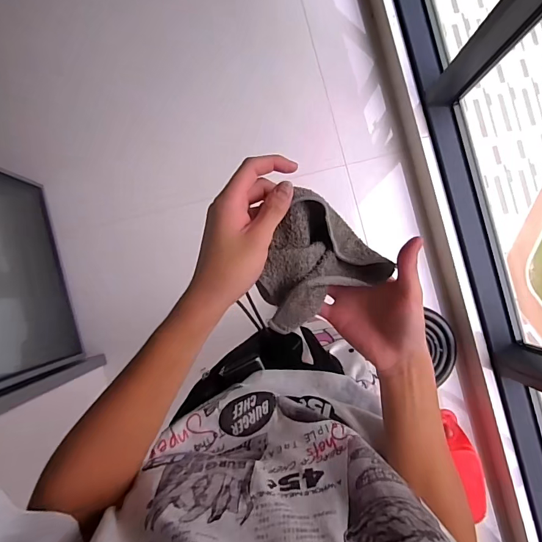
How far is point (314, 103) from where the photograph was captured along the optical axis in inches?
64.02

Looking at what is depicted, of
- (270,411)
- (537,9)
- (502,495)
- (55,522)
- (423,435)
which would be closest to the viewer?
(55,522)

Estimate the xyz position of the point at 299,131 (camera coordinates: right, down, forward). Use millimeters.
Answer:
(133, -618, 1707)

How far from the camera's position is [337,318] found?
0.43m

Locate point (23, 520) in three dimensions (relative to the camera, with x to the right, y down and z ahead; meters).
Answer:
(-0.185, 0.190, 0.325)

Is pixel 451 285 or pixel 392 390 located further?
pixel 451 285

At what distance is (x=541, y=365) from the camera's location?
120.6 centimetres

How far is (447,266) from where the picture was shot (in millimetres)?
1475

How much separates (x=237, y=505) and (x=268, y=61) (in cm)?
176.2

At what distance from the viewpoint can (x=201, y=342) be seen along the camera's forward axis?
37.0 cm

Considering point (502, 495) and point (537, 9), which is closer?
point (537, 9)

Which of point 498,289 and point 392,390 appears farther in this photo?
point 498,289

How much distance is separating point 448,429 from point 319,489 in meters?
1.38

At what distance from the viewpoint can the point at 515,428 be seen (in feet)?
4.53

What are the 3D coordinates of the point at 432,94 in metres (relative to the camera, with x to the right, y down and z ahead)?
(0.591, -0.643, 1.351)

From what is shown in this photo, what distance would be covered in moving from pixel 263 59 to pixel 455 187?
1.00 metres

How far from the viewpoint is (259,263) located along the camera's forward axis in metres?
0.36

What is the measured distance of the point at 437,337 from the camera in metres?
1.42

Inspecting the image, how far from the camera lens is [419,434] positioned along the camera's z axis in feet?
1.28

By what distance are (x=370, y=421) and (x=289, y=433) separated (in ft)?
0.34

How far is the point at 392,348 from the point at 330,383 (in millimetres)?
137

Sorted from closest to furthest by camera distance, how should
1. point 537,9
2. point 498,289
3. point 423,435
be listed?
point 423,435, point 537,9, point 498,289

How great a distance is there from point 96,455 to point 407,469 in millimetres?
295
